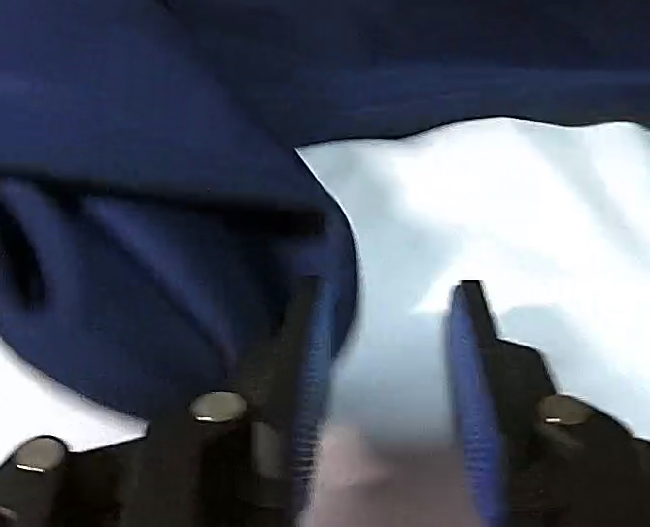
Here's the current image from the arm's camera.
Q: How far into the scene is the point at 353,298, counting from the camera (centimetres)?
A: I'd say 13.7 centimetres.
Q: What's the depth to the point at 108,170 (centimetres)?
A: That's 12.5 centimetres.
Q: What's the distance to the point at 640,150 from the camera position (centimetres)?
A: 17.3 centimetres or so.
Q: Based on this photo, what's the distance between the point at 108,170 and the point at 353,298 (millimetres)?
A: approx 62 millimetres
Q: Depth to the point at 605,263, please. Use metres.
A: It's roughly 0.144 metres from the lens.
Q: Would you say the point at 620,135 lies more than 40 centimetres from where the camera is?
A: Nope.
